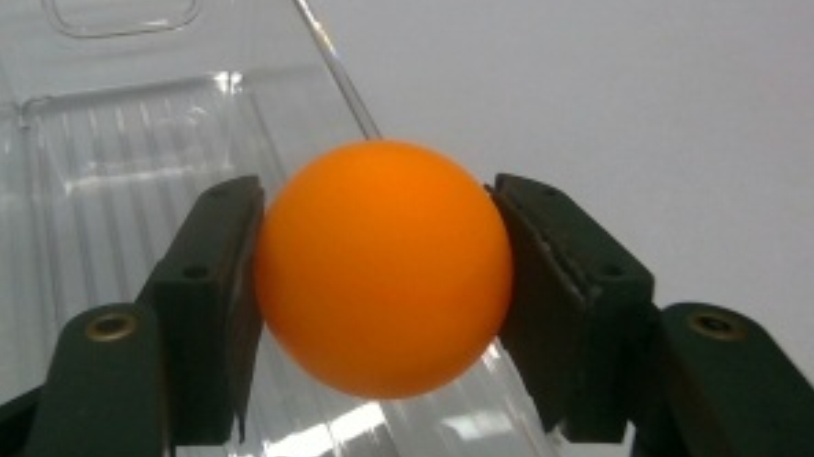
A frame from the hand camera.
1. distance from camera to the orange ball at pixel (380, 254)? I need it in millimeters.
68 millimeters
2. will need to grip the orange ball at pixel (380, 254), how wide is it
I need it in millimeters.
32 millimeters
